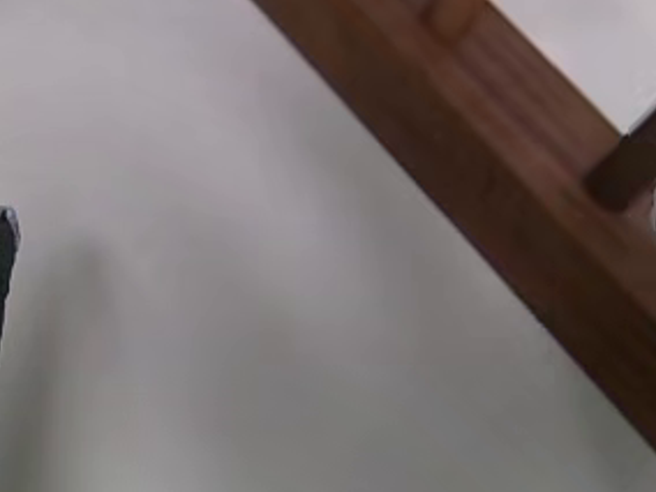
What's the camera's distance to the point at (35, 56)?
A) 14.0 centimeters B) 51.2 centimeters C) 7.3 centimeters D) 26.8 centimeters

A

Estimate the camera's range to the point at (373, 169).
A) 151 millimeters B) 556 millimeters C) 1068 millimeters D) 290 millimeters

A

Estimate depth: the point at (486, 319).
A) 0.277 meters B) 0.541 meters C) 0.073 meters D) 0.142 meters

D

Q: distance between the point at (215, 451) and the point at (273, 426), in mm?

9 millimeters

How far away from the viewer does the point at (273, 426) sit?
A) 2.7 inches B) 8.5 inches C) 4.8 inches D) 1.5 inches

C

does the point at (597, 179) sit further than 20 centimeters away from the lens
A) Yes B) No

B

